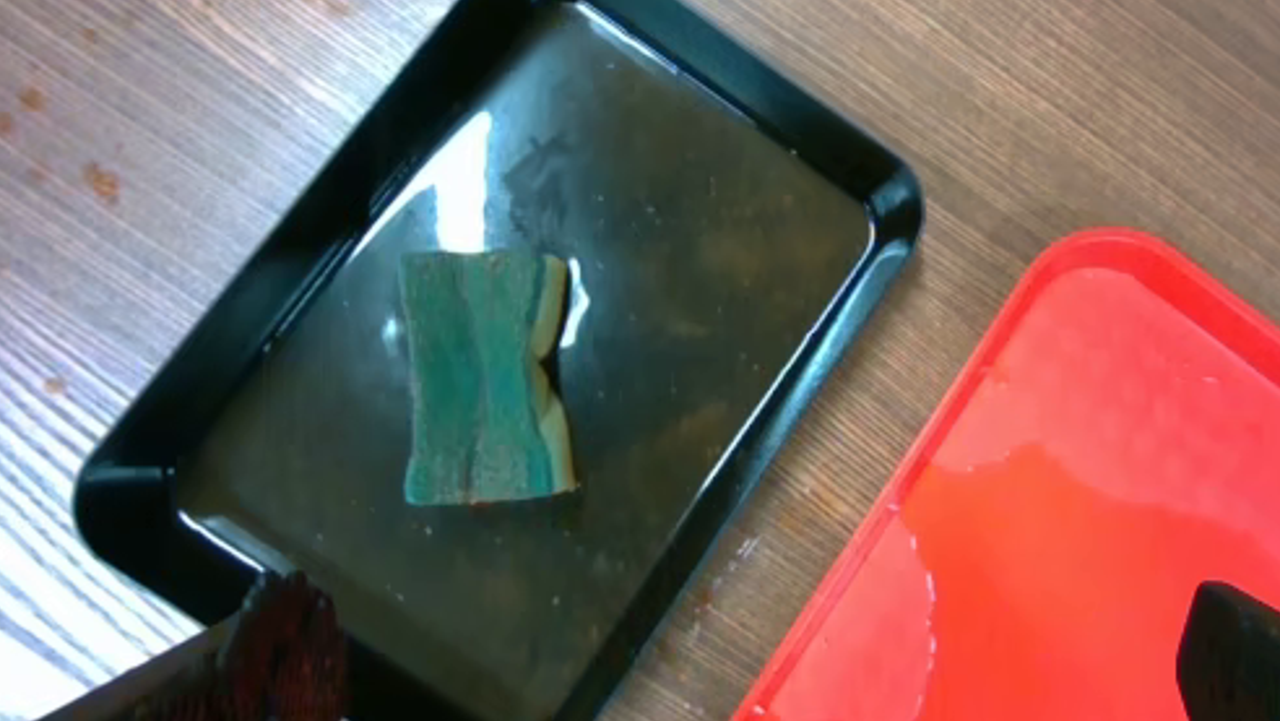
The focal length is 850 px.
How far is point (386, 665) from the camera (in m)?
0.31
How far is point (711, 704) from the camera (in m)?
0.33
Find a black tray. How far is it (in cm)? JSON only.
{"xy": [727, 209], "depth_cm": 34.5}
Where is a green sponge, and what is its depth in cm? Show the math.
Location: (480, 295)
Endpoints: (481, 254), (489, 501)
Size in pixels = sqrt((489 - 481)**2 + (501 - 254)**2) = 247 px
Actual size ~ 8.8 cm
Depth = focal length * actual size / size in pixels = 850 * 8.8 / 247 = 30.3 cm
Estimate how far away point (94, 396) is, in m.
0.31
